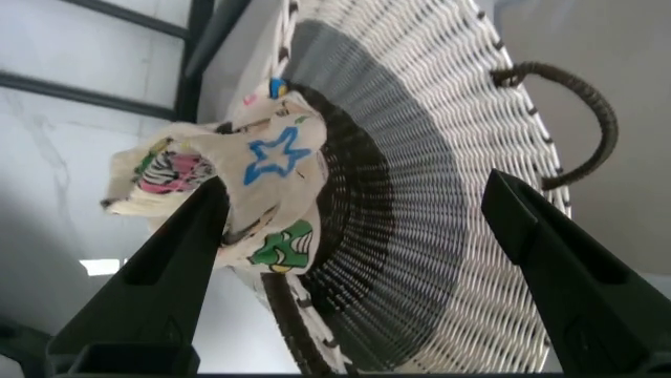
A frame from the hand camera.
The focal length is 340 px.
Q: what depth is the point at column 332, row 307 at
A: 63.7 centimeters.
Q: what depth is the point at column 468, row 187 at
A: 47.8 centimeters.
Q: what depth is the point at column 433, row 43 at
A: 36.5 centimeters.
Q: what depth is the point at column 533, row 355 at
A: 38.5 centimeters.
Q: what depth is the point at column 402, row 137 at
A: 52.7 centimeters.
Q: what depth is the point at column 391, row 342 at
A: 51.1 centimeters.
